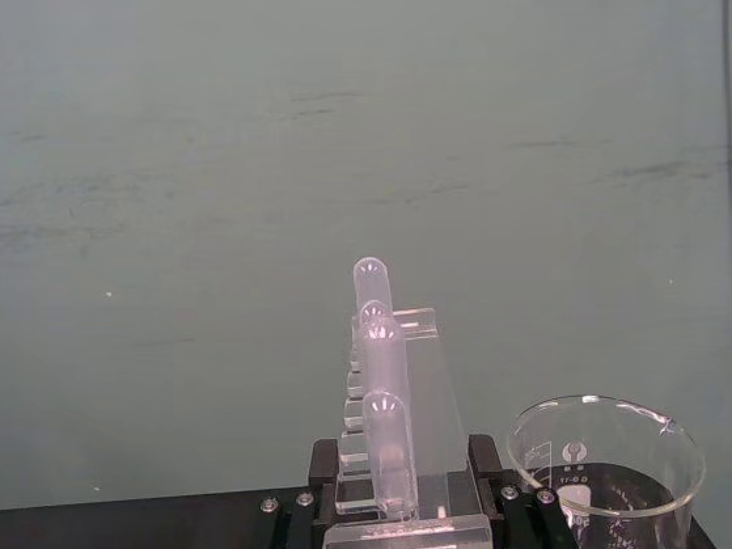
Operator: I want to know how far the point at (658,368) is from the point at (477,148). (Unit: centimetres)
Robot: Somewhere around 45.4 centimetres.
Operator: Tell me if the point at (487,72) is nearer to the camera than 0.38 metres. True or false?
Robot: false
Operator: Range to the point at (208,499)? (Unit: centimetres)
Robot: Depth: 42.0 centimetres.
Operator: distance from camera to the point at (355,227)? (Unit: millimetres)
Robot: I'd say 712 millimetres.
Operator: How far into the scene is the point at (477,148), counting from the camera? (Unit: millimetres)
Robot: Roughly 662 millimetres.
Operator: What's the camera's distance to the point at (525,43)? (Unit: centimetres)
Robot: Maybe 61.6 centimetres.
